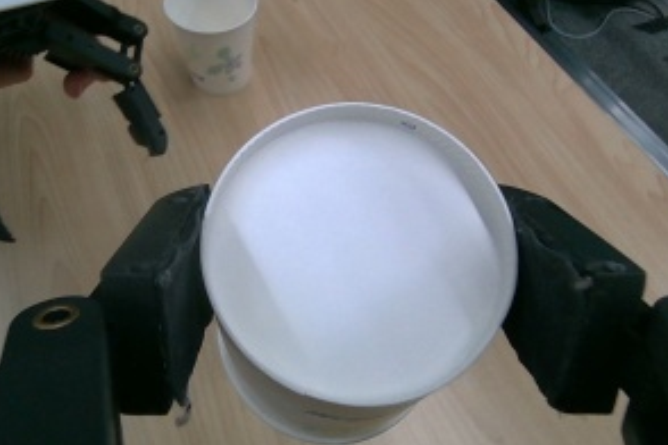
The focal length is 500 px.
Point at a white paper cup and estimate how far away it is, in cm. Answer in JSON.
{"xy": [210, 5], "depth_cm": 42.1}
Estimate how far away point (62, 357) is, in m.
0.060
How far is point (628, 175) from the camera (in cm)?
41.1
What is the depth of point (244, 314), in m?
0.080
